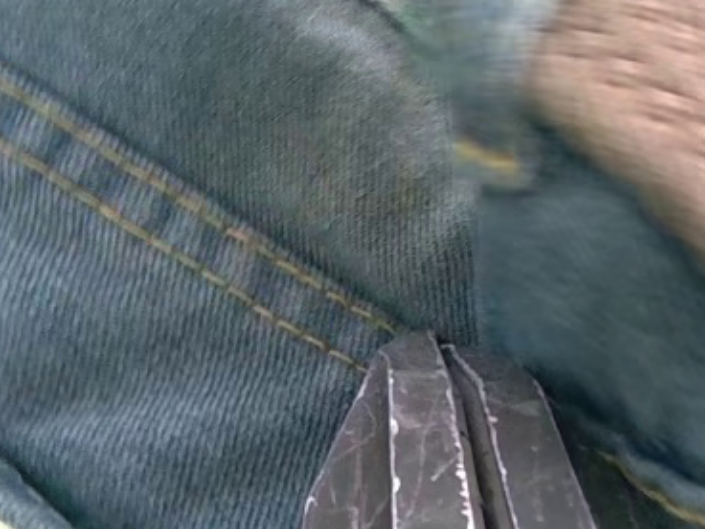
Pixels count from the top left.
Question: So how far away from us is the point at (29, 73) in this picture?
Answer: 10.4 cm.

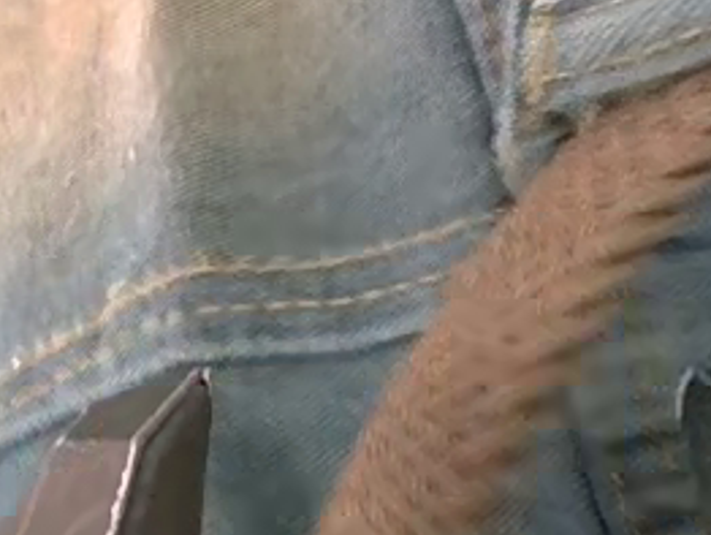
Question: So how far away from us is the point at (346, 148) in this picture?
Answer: 14.3 cm.

